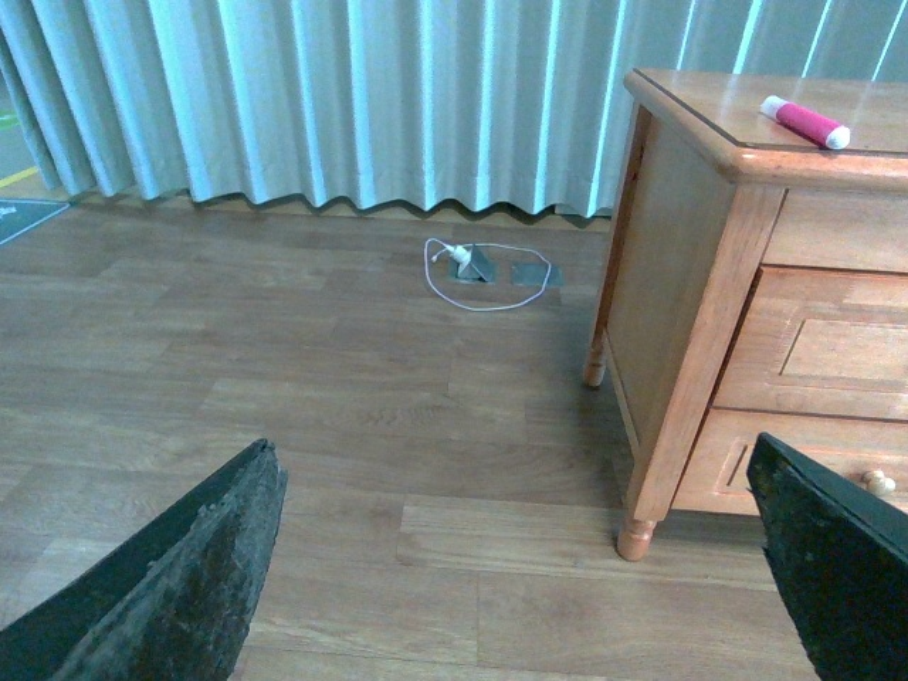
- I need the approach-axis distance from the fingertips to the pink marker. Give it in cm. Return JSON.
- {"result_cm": 35.0}
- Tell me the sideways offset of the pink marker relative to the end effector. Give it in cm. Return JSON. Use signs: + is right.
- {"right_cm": 25.9}
